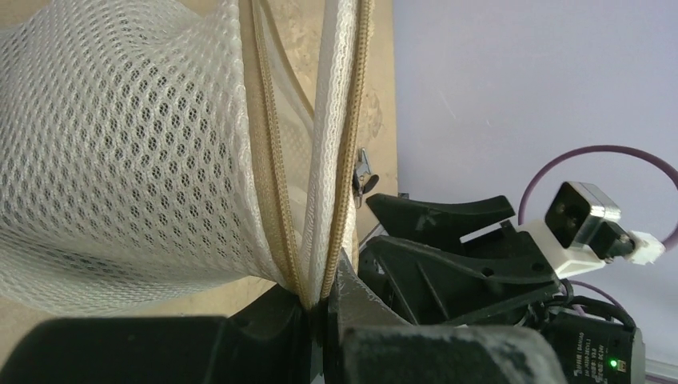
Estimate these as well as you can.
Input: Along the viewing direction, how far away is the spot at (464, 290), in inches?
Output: 9.0 in
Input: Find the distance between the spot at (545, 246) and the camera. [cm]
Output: 26.1 cm
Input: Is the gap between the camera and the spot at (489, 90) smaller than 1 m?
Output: yes
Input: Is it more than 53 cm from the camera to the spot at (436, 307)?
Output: no
